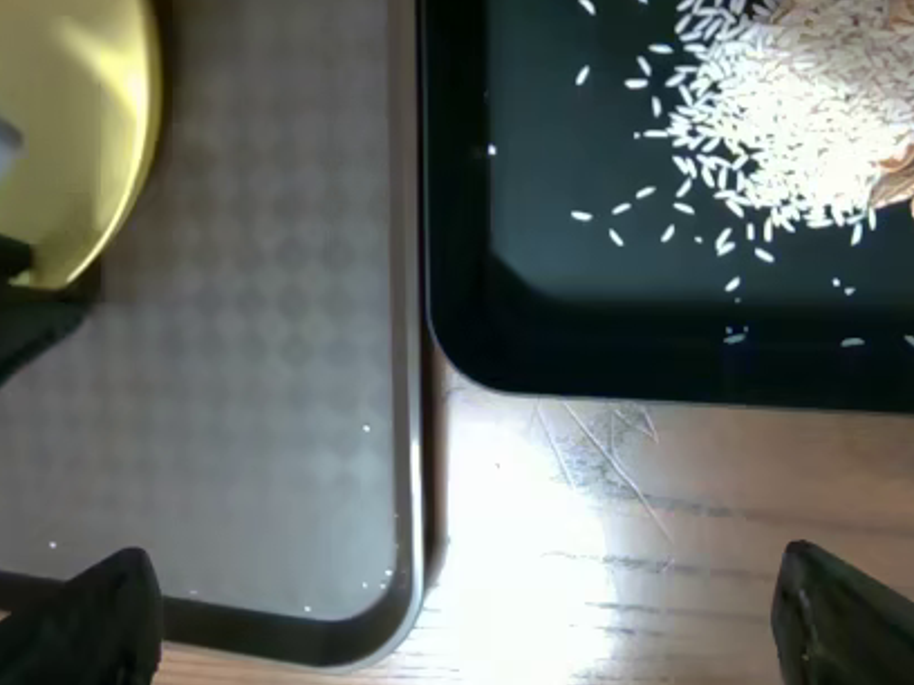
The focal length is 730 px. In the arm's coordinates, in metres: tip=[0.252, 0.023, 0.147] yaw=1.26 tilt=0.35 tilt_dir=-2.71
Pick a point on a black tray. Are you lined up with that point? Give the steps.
Black tray: pixel (565, 314)
Spot straight below the gripper: (555, 392)
Offset right in the picture ≈ -0.001 m
Offset up in the picture ≈ 0.019 m
Picture right, in the arm's axes = (cos(yaw), sin(yaw)) = (cos(1.26), sin(1.26)) = (0.306, 0.952)
Picture up, in the arm's axes = (-sin(yaw), cos(yaw)) = (-0.952, 0.306)
Move = offset right · picture right + offset up · picture up = -0.001 · (0.306, 0.952) + 0.019 · (-0.952, 0.306) = (-0.018, 0.005) m
Target = tip + move = (0.252, 0.023) + (-0.018, 0.005) = (0.234, 0.028) m
Distance to move = √((-0.018)² + 0.005²) = 0.019 m
Lined up (within 0.02 m)? 0.019 < 0.02, so yes
